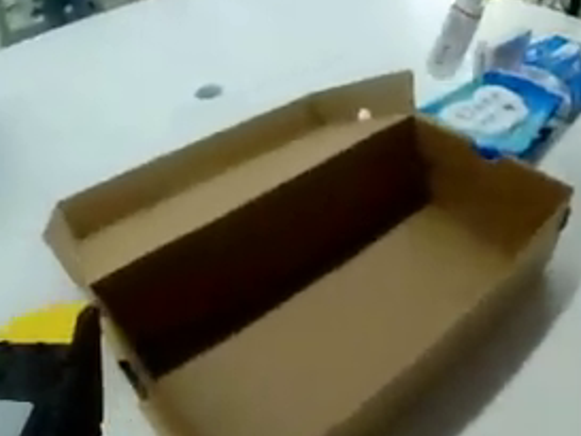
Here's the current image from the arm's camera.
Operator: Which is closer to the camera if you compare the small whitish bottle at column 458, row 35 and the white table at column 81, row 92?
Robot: small whitish bottle
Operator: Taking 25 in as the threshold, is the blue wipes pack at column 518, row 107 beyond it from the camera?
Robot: No.
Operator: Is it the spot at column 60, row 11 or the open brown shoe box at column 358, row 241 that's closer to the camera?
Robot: open brown shoe box at column 358, row 241
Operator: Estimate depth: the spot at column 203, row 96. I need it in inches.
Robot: 23.4
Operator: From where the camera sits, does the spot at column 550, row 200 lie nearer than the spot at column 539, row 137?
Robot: Yes.
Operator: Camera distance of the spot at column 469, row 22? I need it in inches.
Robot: 15.2
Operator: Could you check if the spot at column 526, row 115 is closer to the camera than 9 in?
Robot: No.
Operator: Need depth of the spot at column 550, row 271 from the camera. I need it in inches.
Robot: 12.8
